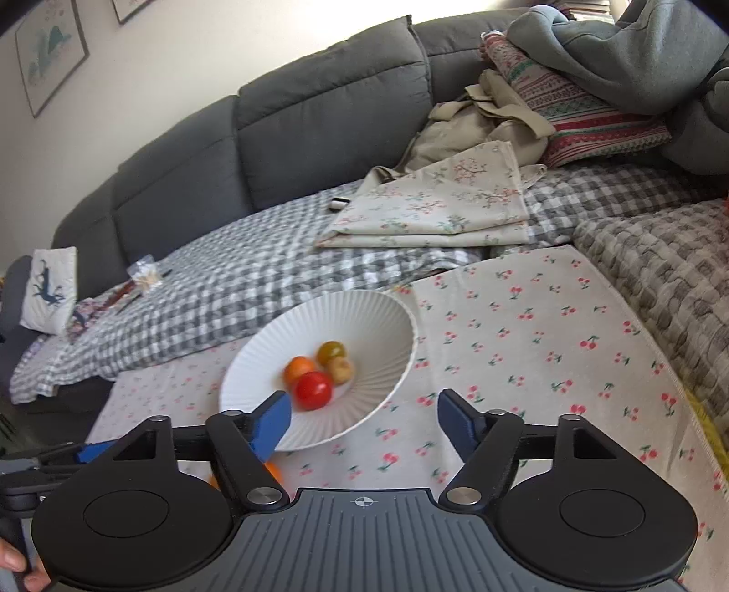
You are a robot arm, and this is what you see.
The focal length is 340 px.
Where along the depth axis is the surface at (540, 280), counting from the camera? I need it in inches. 13.1 inches
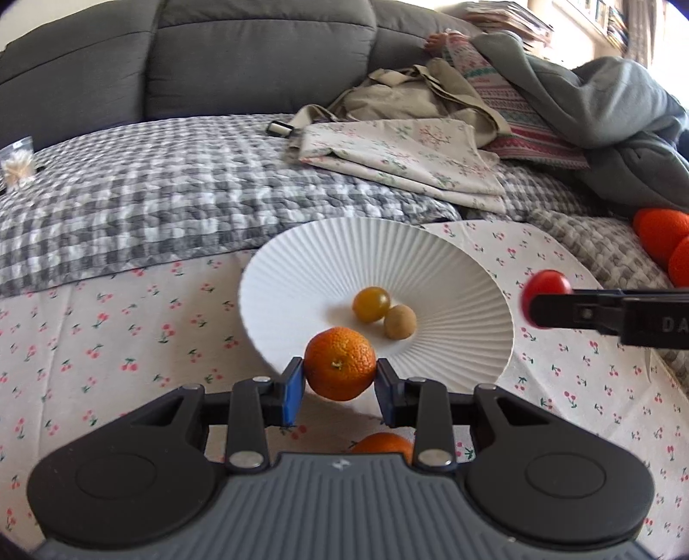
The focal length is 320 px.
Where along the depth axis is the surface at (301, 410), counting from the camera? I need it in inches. 8.0 inches
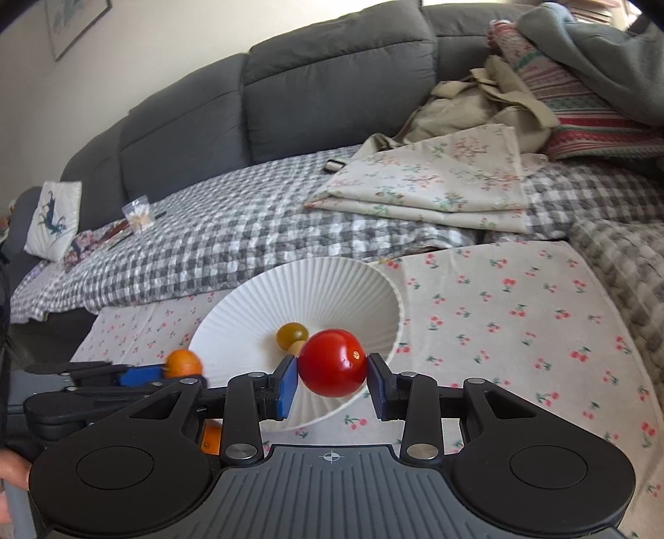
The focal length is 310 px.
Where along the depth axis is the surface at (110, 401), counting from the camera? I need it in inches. 5.3 inches
